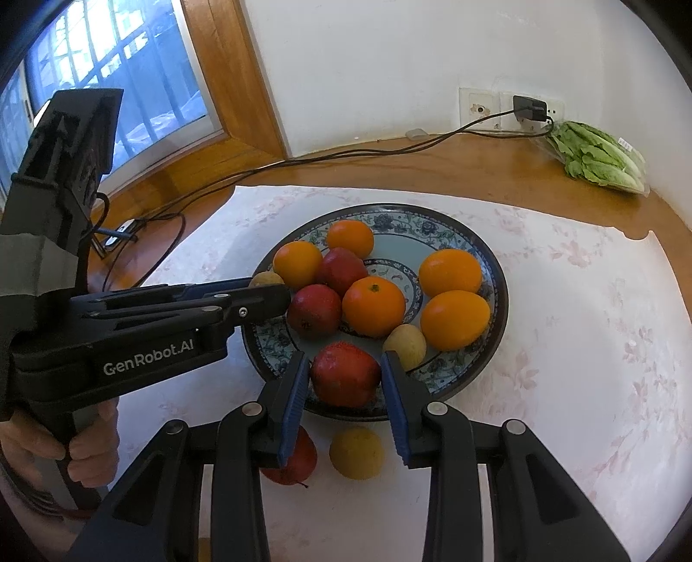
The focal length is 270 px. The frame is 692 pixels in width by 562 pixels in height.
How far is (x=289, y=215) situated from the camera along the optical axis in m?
0.286

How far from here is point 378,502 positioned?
0.100 metres

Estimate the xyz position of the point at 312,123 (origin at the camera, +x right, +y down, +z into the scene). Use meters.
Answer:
(-0.059, -0.297, 0.407)

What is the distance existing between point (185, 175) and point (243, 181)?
0.473 feet

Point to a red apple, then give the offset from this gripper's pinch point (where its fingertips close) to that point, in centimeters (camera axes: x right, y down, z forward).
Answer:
(344, 374), offset (-0.2, 0.0, -1.8)

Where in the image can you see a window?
(108, 81)

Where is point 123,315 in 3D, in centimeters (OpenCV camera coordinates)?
(-8.4, 0.9, 7.4)

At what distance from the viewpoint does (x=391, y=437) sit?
0.122m

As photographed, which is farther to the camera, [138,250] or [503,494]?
[138,250]

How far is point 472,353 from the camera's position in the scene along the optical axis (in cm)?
12.9

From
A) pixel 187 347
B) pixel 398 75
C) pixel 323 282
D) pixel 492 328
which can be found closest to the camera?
pixel 187 347

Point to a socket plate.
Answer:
(480, 108)

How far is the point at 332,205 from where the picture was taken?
0.289 meters

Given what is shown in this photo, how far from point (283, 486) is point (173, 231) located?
0.403 meters

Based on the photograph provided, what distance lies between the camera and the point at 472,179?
0.289 metres

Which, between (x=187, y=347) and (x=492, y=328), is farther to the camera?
(x=492, y=328)

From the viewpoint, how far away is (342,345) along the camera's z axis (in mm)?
123

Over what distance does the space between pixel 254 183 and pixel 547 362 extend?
0.454 m

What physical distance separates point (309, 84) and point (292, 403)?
47.2 centimetres

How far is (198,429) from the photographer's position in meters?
0.069
